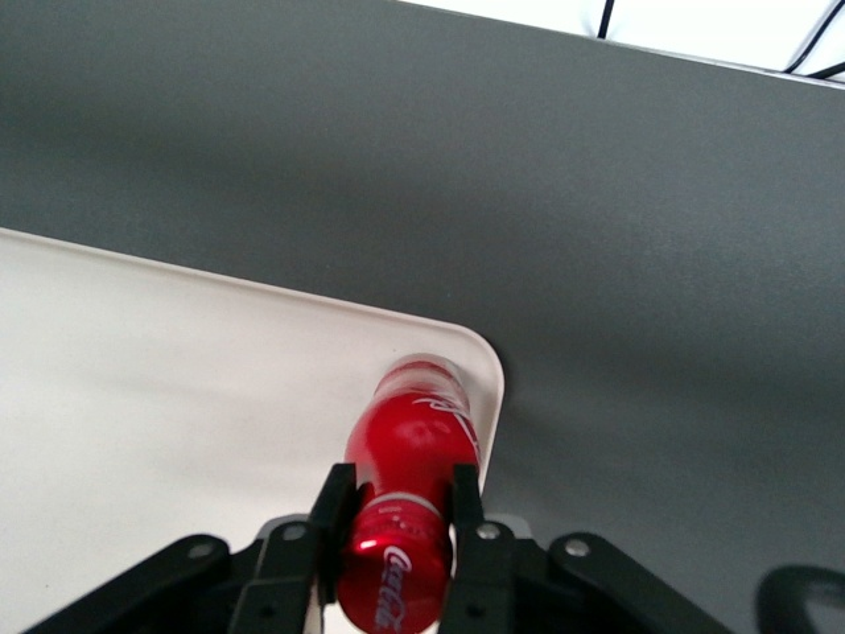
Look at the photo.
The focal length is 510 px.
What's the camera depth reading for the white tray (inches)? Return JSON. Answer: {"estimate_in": 12.1}
